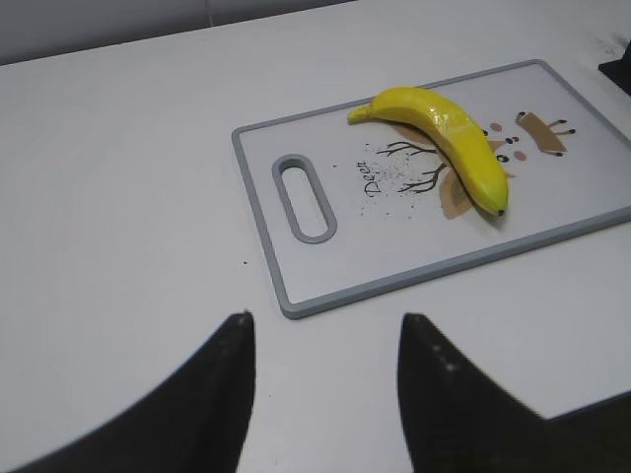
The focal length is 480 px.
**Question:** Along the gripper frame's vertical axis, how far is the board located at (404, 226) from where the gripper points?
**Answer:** 7.6 centimeters down

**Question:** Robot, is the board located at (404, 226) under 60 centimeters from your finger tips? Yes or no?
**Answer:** yes

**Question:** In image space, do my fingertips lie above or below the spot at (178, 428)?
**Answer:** above

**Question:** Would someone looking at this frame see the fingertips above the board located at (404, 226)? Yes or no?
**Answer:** no

